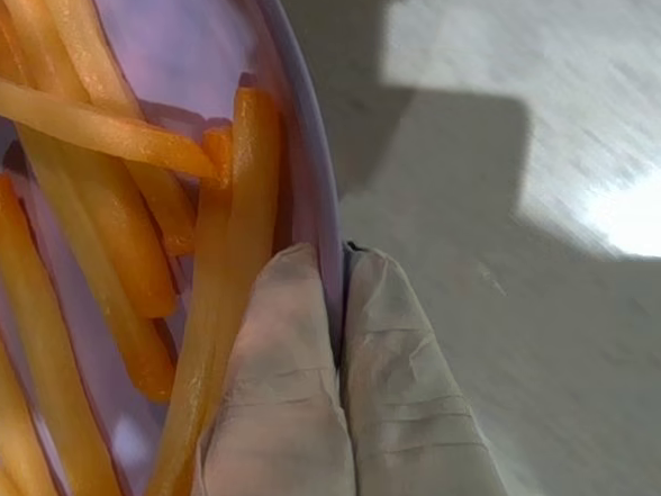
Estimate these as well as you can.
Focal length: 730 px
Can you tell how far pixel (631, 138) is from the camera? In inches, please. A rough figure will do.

Roughly 8 inches.

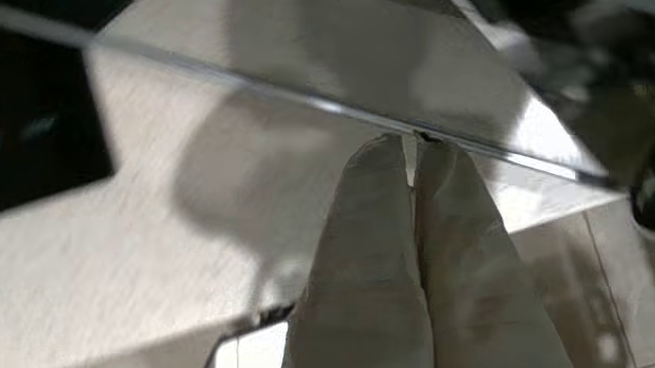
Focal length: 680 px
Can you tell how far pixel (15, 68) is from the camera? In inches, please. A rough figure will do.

Roughly 16 inches.

